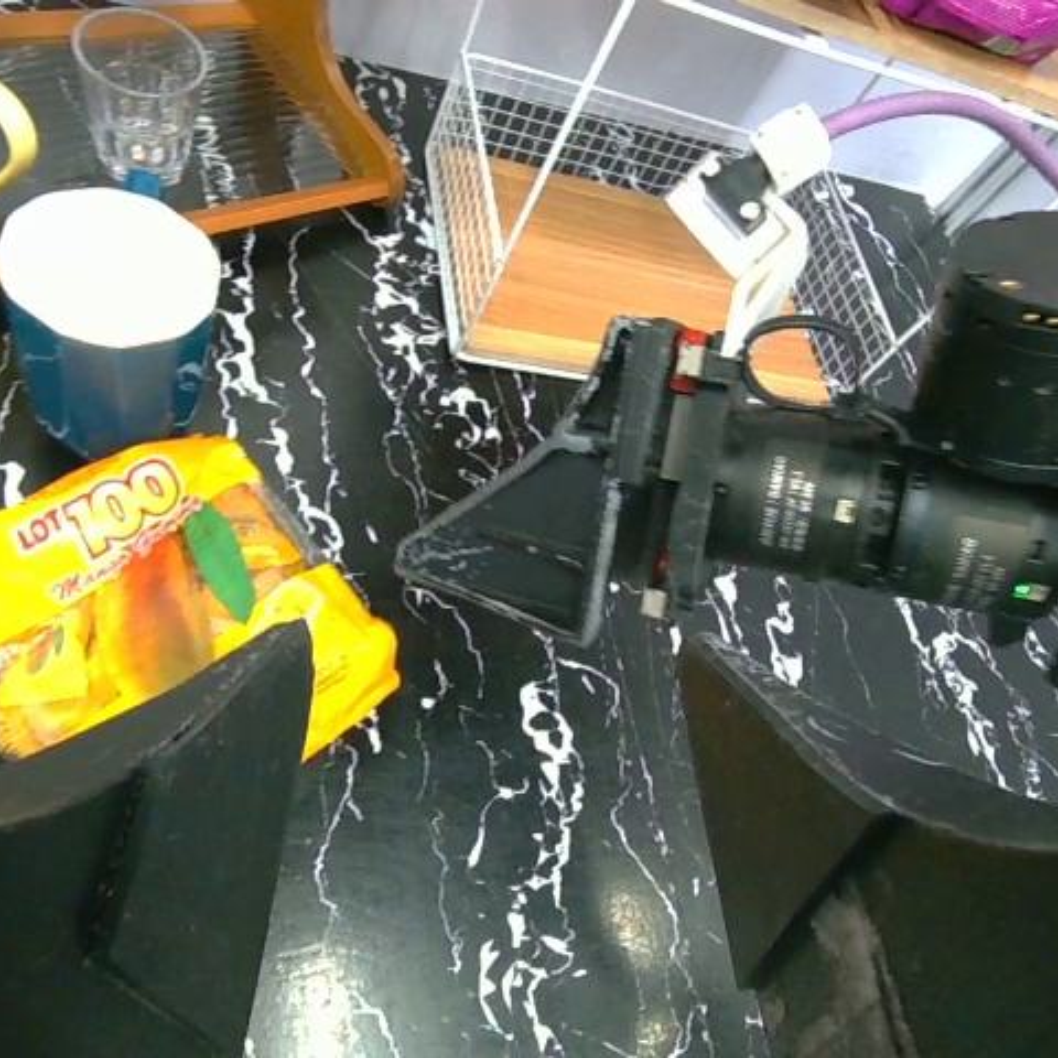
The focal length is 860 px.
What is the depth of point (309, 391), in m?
0.486
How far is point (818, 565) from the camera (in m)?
0.274
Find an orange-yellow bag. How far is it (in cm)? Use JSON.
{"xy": [87, 596], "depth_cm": 34.0}
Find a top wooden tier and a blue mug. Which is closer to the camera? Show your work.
Top wooden tier: pixel (1056, 87), depth: about 43.8 cm
Blue mug: pixel (106, 276), depth: about 33.8 cm
Comparison: 33.8 < 43.8
Closer to the camera: blue mug
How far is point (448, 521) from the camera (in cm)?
29.0
